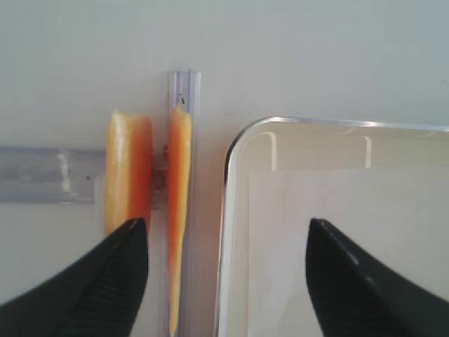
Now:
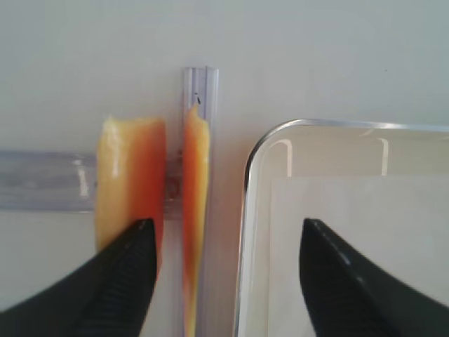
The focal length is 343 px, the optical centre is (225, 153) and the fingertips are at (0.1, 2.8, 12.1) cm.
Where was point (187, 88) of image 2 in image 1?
[172, 89]
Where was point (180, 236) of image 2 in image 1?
[165, 225]
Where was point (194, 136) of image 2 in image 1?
[179, 132]
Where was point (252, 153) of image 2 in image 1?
[231, 147]
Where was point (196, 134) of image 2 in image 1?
[181, 129]
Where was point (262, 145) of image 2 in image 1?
[240, 140]
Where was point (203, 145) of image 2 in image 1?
[187, 139]
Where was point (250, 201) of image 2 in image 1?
[229, 190]
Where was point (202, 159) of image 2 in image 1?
[186, 151]
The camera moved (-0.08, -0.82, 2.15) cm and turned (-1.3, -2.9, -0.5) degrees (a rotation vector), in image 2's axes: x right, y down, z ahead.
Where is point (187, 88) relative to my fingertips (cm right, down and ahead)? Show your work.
In image 1: (172, 89)
Lens distortion: small
Without the rotation = (172, 89) rotated by (1.3, 2.9, 0.5) degrees = (190, 81)
Shift in y = 81 - 88 = -7 px, too small to triangulate
Estimated depth ≈ 19.1 cm
Right of the camera = (x - centre x) · depth / focal length = (187 - 225) · 19.1 / 343 = -2.1 cm
Down from the camera = (y - centre y) · depth / focal length = (88 - 153) · 19.1 / 343 = -3.6 cm
From the fingertips = (right, down, depth) - fingertips = (-2.1, -3.6, 19.1) - (0.1, 2.8, 12.1) = (-2.2, -6.4, 7.0) cm
Between the fingers? no
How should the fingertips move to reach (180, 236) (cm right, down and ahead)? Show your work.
In image 1: (165, 225)
Lens distortion: small
Without the rotation = (165, 225) rotated by (1.3, 2.9, 0.5) degrees = (182, 216)
Shift in y = 216 - 236 = -20 px
Pixels from centre = 216 - 153 = 63 px
Depth = (focal length · move down - pixels from centre · move ahead) / shift = (343 · (-0.82) - 63 · 2.15) / (-20) = (-281.26 - 135.45) / (-20) = -416.71 / (-20) = 20.8 cm
Right of the camera = (x - centre x) · depth / focal length = (180 - 225) · 20.8 / 343 = -2.7 cm
Down from the camera = (y - centre y) · depth / focal length = (236 - 153) · 20.8 / 343 = 5.0 cm
From the fingertips = (right, down, depth) - fingertips = (-2.7, 5.0, 20.8) - (0.1, 2.8, 12.1) = (-2.8, 2.2, 8.7) cm
Between the fingers? no
